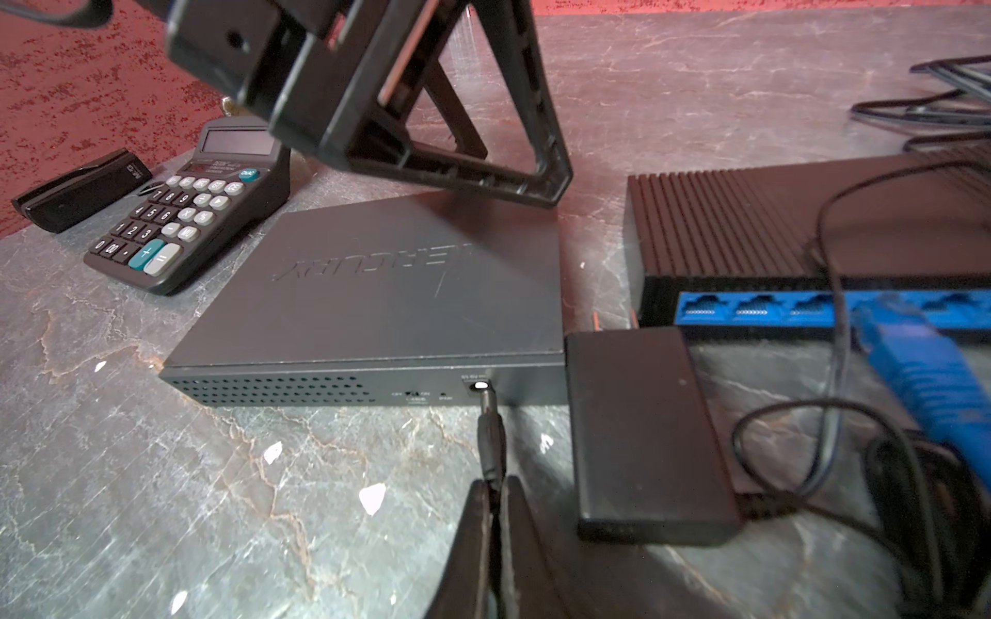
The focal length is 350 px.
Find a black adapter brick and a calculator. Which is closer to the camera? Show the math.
Black adapter brick: pixel (643, 428), depth ≈ 8.7 cm
Calculator: pixel (182, 214), depth ≈ 24.6 cm
Depths: 8.7 < 24.6
Closer to the camera: black adapter brick
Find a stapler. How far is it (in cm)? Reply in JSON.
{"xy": [80, 190], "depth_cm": 34.0}
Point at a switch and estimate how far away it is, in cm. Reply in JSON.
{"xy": [386, 299], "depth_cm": 13.6}
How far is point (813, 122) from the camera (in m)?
0.197
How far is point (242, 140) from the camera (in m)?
0.282
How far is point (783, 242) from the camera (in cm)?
10.9
